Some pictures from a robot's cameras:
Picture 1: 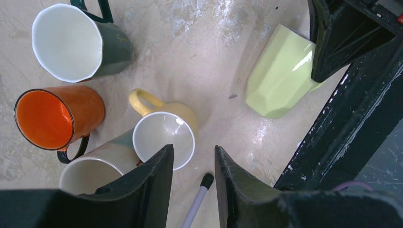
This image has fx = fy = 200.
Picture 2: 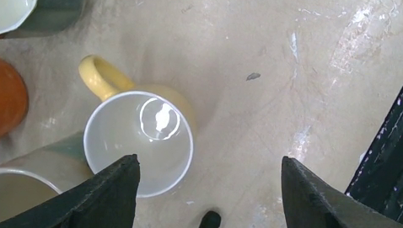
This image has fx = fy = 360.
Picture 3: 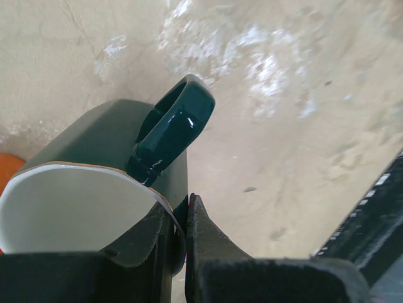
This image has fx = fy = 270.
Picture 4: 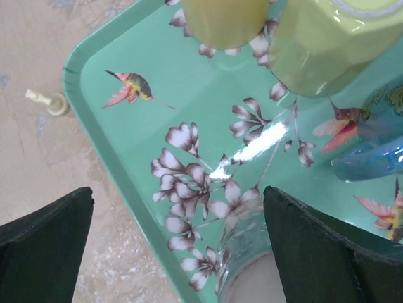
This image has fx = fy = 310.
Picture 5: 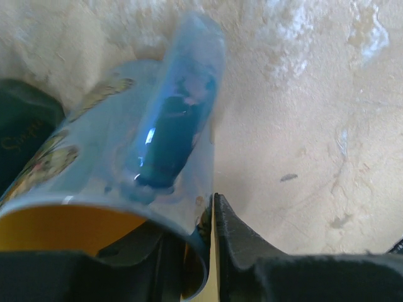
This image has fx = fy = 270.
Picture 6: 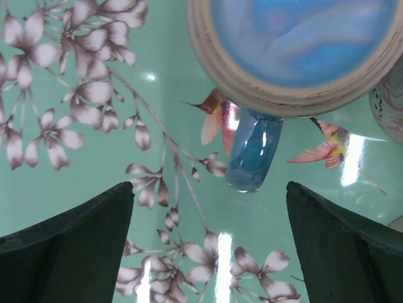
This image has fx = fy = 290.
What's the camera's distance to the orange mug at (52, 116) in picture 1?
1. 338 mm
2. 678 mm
1
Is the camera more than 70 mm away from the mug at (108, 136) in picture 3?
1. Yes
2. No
1
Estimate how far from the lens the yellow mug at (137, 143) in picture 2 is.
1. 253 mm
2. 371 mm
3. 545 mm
2
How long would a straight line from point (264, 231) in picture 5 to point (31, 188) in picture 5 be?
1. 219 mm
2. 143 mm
1
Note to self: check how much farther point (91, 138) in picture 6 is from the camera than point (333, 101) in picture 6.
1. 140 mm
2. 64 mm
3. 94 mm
1
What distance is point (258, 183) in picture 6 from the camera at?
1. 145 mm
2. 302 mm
1
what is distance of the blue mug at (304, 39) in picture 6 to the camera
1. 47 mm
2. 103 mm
2
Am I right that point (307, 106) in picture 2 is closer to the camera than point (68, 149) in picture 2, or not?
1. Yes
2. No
2
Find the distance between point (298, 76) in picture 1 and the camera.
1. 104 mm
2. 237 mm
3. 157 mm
2
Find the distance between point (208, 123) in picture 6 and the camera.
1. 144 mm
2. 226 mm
2
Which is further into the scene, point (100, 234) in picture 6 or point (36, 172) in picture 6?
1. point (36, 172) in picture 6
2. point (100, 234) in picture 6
1
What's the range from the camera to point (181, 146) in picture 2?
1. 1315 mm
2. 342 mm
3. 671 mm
2
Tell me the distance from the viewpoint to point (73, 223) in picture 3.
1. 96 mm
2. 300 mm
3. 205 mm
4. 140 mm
4
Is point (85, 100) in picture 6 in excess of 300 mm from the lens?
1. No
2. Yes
1
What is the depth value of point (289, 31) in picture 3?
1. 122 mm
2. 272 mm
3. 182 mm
2
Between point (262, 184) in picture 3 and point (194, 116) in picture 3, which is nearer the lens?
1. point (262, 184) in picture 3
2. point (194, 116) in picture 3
2
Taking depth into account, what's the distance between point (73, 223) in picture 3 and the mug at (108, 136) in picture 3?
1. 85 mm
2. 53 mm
2
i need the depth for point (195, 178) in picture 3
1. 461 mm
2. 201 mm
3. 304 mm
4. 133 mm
3
